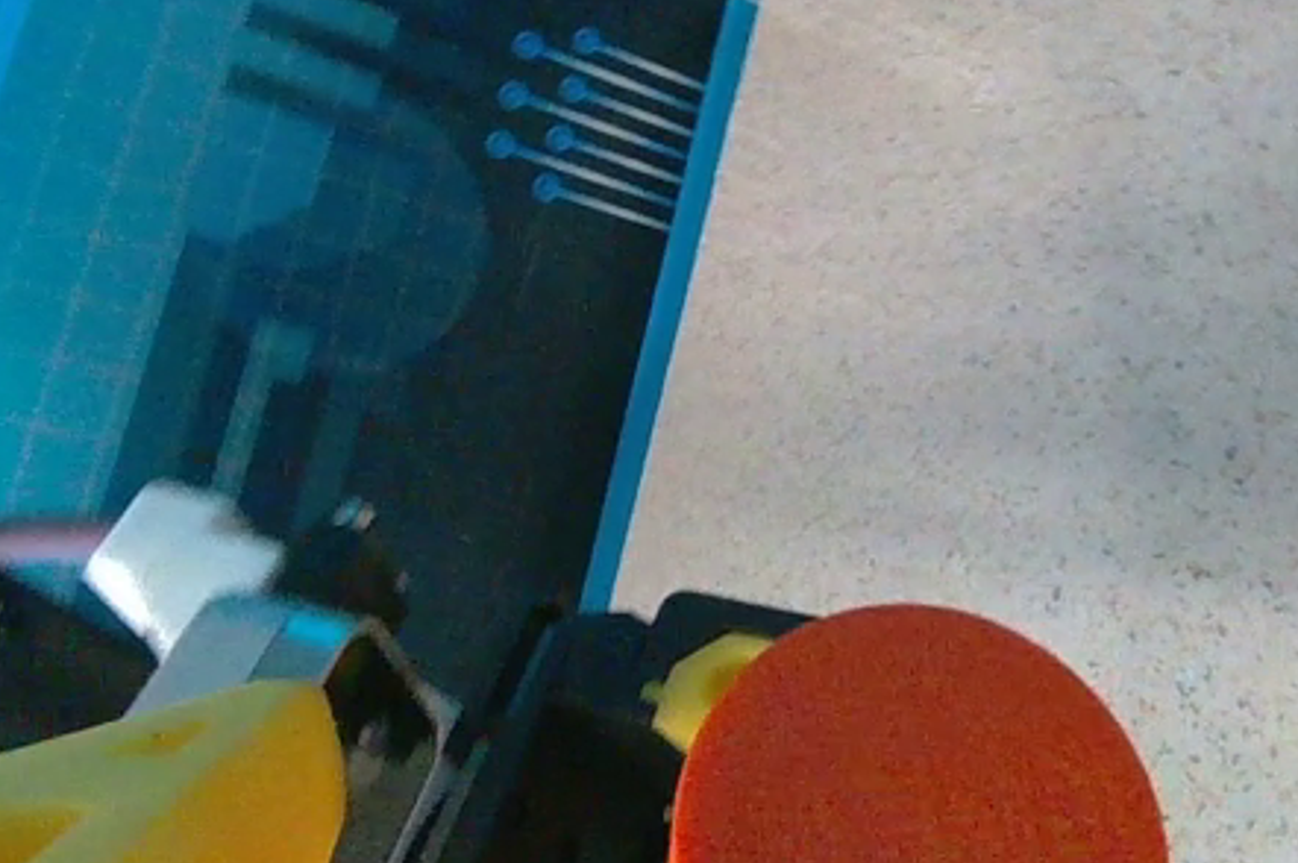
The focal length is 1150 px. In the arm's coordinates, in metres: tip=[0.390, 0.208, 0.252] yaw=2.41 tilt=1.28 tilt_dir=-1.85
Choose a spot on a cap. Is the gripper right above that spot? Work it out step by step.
Cap: pixel (917, 805)
Going straight down, the gripper lands at: (1102, 780)
Gap right in the picture ≈ -0.013 m
Gap up in the picture ≈ -0.001 m
Picture right, in the arm's axes = (cos(yaw), sin(yaw)) = (cos(2.41), sin(2.41)) = (-0.744, 0.668)
Picture up, in the arm's axes = (-sin(yaw), cos(yaw)) = (-0.668, -0.744)
Move = gap right × picture right + gap up × picture up = -0.013 × (-0.744, 0.668) + (-0.001) × (-0.668, -0.744) = (0.010, -0.008) m
New position = tip + move = (0.390, 0.208) + (0.010, -0.008) = (0.400, 0.200) m
Length of the move = √(0.010² + (-0.008)²) = 0.013 m
Lined up (within 0.02 m)? 0.013 < 0.02, so yes
